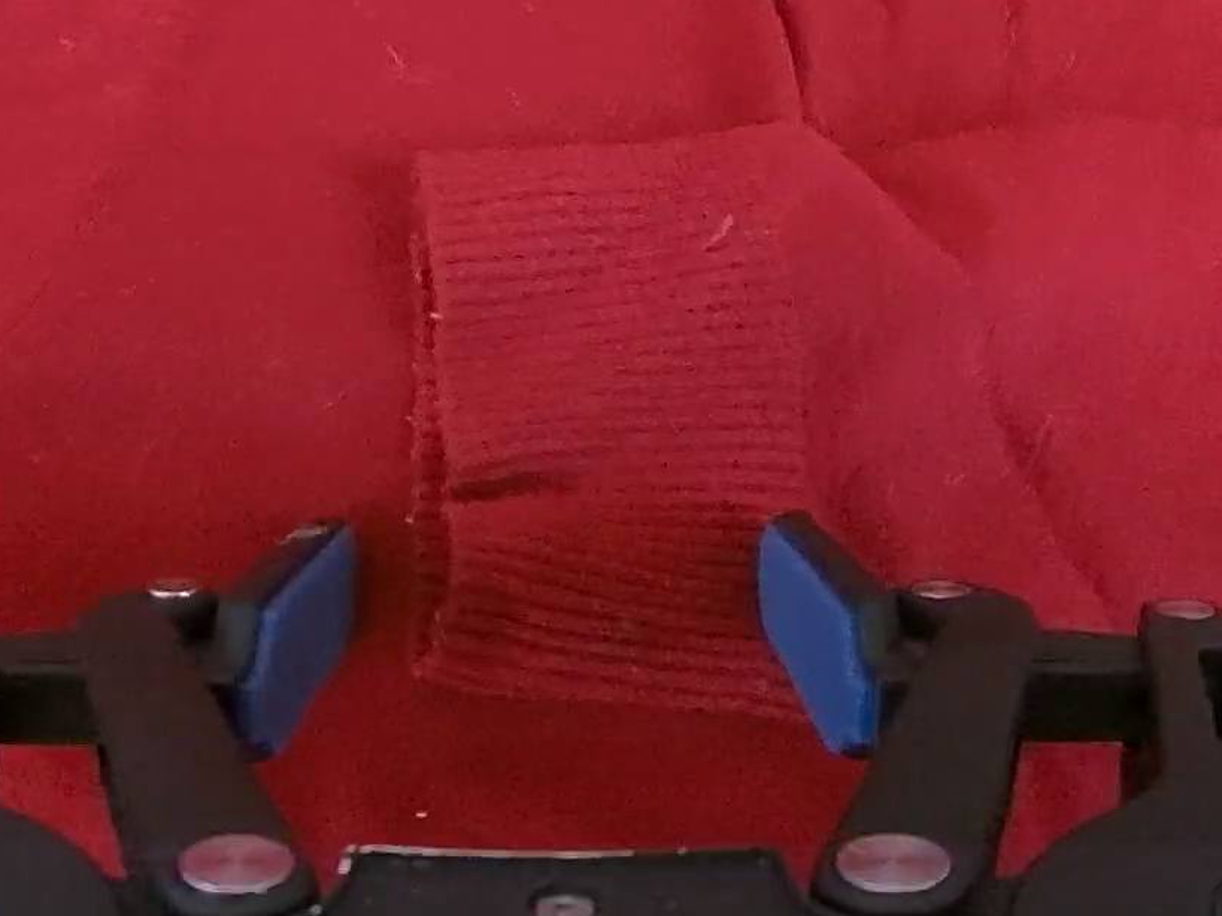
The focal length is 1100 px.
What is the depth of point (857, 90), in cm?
20.2
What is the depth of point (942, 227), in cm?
18.8
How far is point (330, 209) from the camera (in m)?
0.172
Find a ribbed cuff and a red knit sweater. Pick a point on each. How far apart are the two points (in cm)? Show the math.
Ribbed cuff: at (606, 391), depth: about 16.1 cm
Red knit sweater: at (548, 163), depth: about 17.6 cm
Offset in the image plane: about 3.7 cm
Depth offset = 17.6 - 16.1 = 1.5 cm
Distance = sqrt(offset in the image plane^2 + depth offset^2) = sqrt(3.7^2 + 1.5^2) = 4.0 cm
